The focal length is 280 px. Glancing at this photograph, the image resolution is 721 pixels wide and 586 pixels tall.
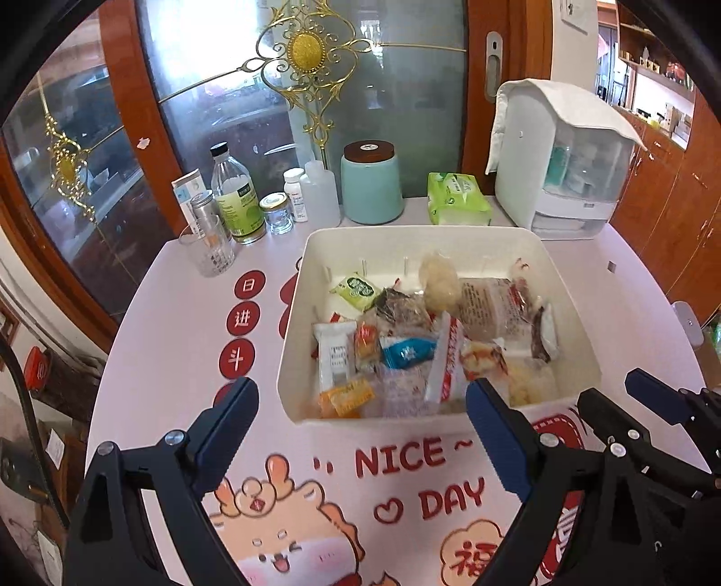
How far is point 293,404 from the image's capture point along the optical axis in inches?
9.61

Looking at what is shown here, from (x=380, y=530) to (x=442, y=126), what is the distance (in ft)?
2.160

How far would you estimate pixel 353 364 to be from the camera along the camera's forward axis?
294 mm

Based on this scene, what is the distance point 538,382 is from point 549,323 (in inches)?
2.96

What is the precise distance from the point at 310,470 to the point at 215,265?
0.375 metres

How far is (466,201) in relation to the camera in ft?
1.353

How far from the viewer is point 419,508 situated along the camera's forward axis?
216mm

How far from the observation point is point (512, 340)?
28.3 centimetres

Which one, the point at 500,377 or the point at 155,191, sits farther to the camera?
the point at 155,191

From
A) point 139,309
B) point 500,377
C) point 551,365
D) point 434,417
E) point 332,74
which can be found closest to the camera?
point 434,417

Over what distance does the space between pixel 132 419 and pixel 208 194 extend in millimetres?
409

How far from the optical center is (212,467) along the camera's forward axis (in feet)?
0.220

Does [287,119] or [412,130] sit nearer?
[287,119]

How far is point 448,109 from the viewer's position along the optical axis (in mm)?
433

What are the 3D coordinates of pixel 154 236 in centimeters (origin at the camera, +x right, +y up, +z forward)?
(-126.5, 42.8, 134.5)

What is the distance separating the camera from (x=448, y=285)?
1.074 ft

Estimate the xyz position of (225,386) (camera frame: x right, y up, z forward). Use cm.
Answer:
(-17.0, -10.4, 31.8)

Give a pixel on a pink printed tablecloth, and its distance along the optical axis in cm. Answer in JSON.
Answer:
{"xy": [181, 324], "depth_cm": 38.8}
